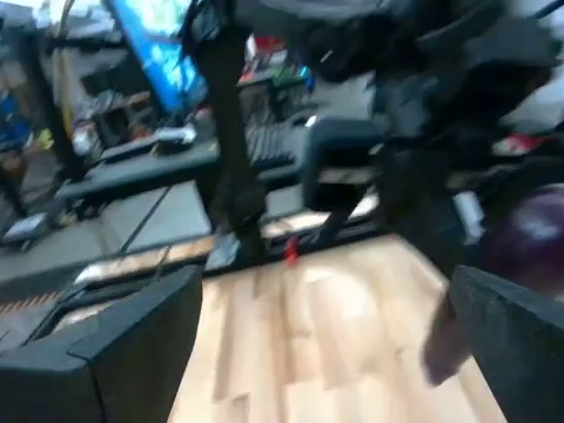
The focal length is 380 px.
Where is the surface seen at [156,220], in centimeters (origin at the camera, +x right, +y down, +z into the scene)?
(-113.0, 8.0, 348.1)

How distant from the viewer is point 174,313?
8.7cm

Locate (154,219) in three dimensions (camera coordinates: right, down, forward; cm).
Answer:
(-116.5, 7.1, 352.3)

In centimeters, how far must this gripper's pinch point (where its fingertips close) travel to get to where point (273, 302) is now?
49.2

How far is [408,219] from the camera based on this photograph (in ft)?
0.705

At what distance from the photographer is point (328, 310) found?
532 mm

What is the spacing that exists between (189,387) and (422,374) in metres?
0.275

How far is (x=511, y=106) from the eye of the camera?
21.0 cm

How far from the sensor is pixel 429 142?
0.722 feet

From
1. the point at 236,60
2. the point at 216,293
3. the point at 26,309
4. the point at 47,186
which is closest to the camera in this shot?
the point at 236,60

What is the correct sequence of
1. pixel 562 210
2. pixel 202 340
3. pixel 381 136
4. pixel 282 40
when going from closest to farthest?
pixel 562 210
pixel 381 136
pixel 282 40
pixel 202 340

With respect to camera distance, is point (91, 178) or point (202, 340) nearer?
point (202, 340)

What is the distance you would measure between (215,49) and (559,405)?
49.8 centimetres

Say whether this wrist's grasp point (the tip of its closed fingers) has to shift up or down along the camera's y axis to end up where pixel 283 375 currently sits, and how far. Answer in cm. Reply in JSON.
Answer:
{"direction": "down", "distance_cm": 17.4}

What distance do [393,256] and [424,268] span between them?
6.2 cm

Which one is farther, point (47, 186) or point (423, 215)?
point (47, 186)

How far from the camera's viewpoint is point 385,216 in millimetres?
222

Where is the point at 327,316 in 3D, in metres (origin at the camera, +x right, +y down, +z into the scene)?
(0.063, 0.145, 0.522)

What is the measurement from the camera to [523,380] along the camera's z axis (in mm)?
76

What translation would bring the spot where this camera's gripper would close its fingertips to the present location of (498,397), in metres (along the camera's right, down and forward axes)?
(0.036, 0.023, -0.024)

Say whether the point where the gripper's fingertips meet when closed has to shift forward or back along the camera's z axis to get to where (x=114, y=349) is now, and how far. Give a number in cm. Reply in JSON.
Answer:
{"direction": "back", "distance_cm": 4.4}

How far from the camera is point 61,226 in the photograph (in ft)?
13.736

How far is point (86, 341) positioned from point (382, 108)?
0.257 metres

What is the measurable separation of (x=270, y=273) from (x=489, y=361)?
58.3cm

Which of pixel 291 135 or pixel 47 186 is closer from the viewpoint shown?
pixel 291 135

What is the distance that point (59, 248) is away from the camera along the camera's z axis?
3.609m

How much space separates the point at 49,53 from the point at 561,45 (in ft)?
3.623
